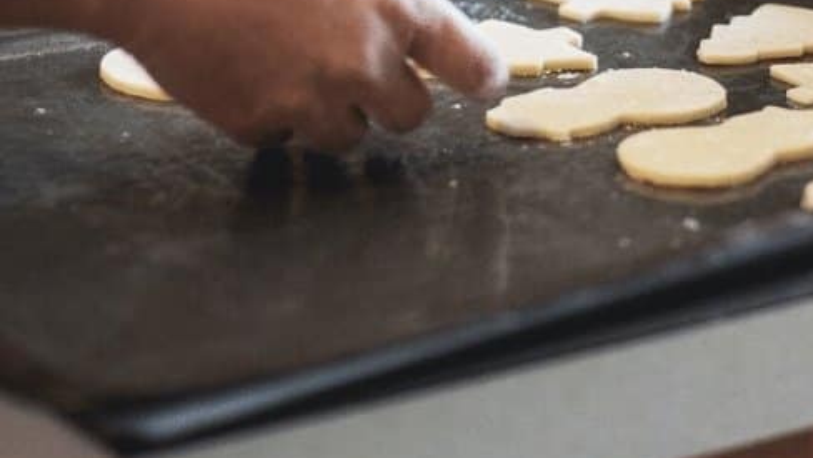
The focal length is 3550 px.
Q: Of the cut-out cookie dough shape seen at [608, 104] and pixel [598, 302], which is a longer way from the camera?
A: cut-out cookie dough shape seen at [608, 104]
Q: What distance is pixel [74, 229] from the camera at (inches)? No need to be exact. Just the number.
A: 42
Q: Depth estimate for pixel [582, 124], please. Use inches. No need to be exact. Just the number.
A: 46
Q: Depth of pixel [768, 245] from the viewer (inches)? No need to be exact. Just the number.
A: 41
Q: Find the real distance, not the image one, between pixel [768, 245] and the cut-out cookie dough shape seen at [608, 104]. Use inches. No need to be exact. Just the number.
A: 6
